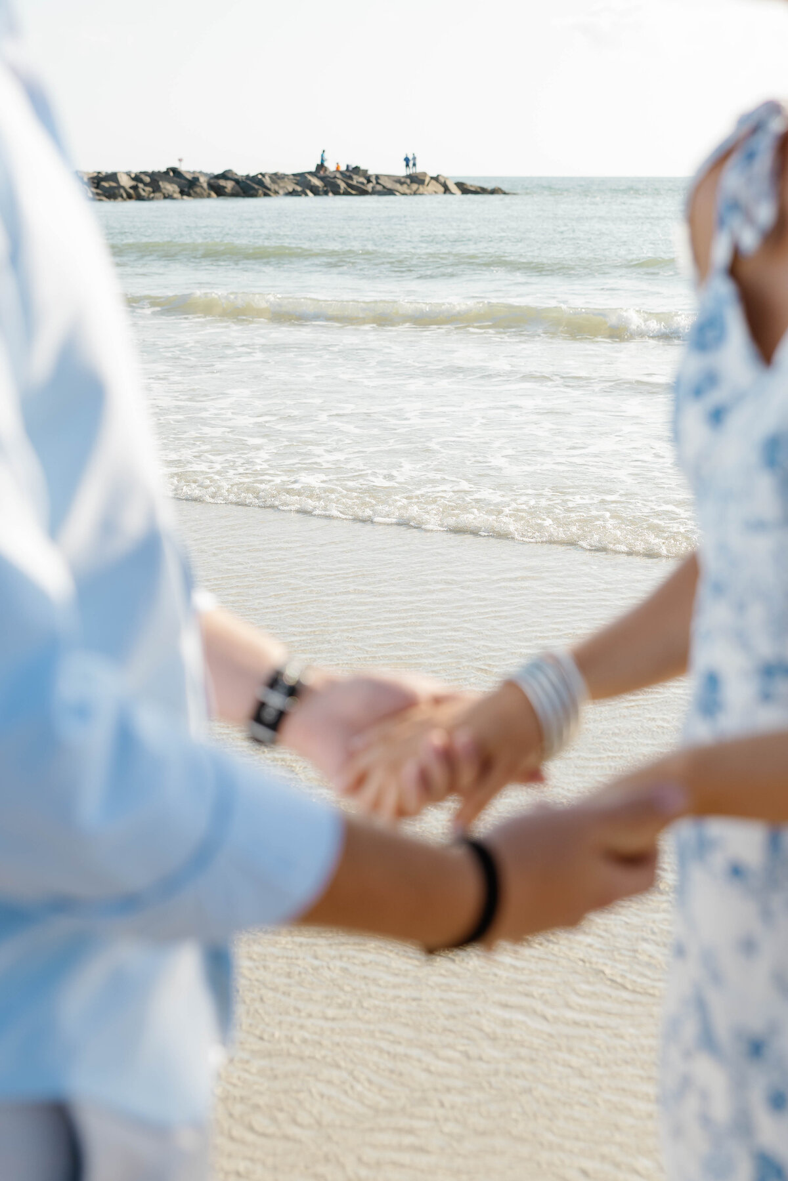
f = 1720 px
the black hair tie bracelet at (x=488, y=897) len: 0.2 ft
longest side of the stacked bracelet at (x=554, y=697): 0.2 ft
